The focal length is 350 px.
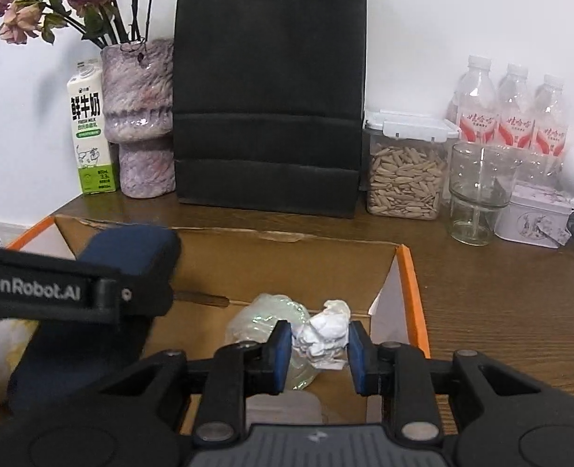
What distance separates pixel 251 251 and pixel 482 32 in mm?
446

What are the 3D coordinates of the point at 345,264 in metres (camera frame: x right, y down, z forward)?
(0.042, 0.023, 0.251)

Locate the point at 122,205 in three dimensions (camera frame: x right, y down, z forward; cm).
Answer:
(-25.4, -4.4, 49.8)

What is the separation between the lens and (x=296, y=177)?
17.09 inches

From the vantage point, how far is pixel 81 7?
0.323 meters

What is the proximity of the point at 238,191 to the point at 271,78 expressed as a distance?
15.3cm

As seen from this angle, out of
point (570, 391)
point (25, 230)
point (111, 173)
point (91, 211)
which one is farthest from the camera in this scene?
point (25, 230)

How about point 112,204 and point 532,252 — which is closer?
point 532,252

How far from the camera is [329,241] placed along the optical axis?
0.245m

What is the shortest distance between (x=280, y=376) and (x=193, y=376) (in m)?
0.025

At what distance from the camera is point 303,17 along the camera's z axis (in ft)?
1.142

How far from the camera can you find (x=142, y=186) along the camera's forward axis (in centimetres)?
50.4

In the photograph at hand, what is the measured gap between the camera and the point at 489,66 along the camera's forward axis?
0.374 m

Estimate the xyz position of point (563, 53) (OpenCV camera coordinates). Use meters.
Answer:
(0.409, -0.283, 0.351)

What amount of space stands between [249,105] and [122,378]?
39.0cm

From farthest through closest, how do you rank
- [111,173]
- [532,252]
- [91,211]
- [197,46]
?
[111,173] → [91,211] → [197,46] → [532,252]

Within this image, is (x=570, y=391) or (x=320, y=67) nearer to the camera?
(x=570, y=391)

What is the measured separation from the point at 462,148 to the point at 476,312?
206 millimetres

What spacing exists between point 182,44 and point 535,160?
509 millimetres

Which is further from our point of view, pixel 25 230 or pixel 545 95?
pixel 25 230

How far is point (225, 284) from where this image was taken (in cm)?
28.3

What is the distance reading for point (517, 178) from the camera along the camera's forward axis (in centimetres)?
39.9

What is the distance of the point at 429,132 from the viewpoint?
14.53 inches
